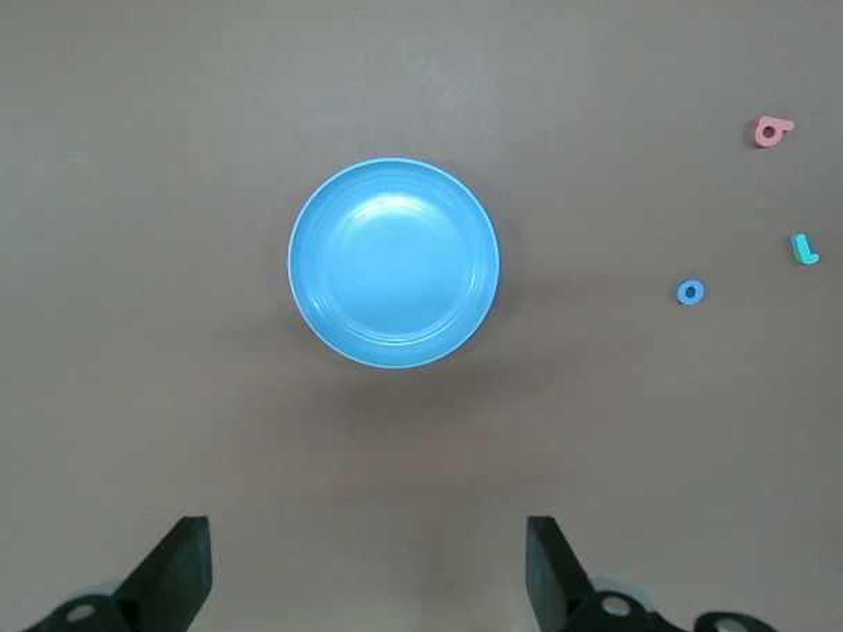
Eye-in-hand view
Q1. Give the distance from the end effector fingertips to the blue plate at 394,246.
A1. 14.8 inches

